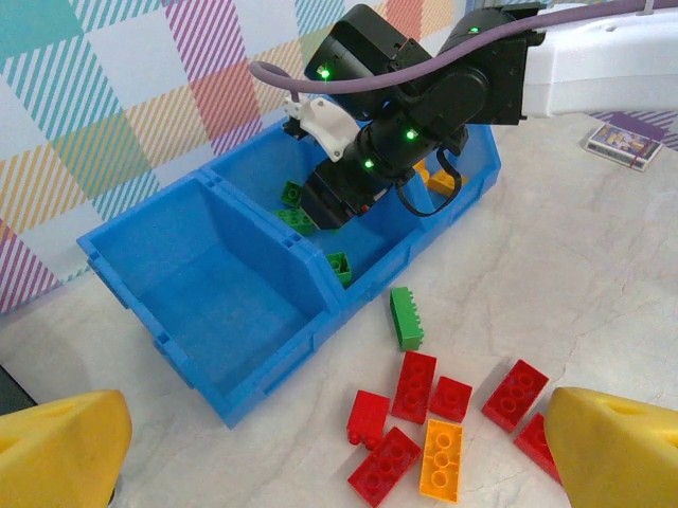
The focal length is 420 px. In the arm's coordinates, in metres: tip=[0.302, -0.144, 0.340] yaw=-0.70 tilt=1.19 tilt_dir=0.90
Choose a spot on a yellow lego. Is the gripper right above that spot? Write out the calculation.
Yellow lego: at (439, 482)
Going straight down, the gripper lands: below the image
Error right in the image ≈ 0.068 m
Error up in the image ≈ 0.056 m
Image right, in the arm's axes = (cos(yaw), sin(yaw)) = (cos(-0.70), sin(-0.70)) = (0.765, -0.644)
Image up, in the arm's axes = (-sin(yaw), cos(yaw)) = (0.644, 0.765)
Move = error right × image right + error up × image up = 0.068 × (0.765, -0.644) + 0.056 × (0.644, 0.765) = (0.088, -0.001) m
Goal = tip + move = (0.302, -0.144) + (0.088, -0.001) = (0.390, -0.145) m
Distance to move = √(0.088² + (-0.001)²) = 0.088 m
Lined up (within 0.02 m)? 0.088 ≥ 0.02, so no
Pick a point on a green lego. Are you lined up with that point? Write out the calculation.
Green lego: at (404, 307)
Going straight down, the gripper lands: below the image
Error right in the image ≈ 0.057 m
Error up in the image ≈ 0.223 m
Image right, in the arm's axes = (cos(yaw), sin(yaw)) = (cos(-0.70), sin(-0.70)) = (0.765, -0.644)
Image up, in the arm's axes = (-sin(yaw), cos(yaw)) = (0.644, 0.765)
Move = error right × image right + error up × image up = 0.057 × (0.765, -0.644) + 0.223 × (0.644, 0.765) = (0.187, 0.134) m
Goal = tip + move = (0.302, -0.144) + (0.187, 0.134) = (0.489, -0.010) m
Distance to move = √(0.187² + 0.134²) = 0.230 m
Lined up (within 0.02 m)? 0.230 ≥ 0.02, so no
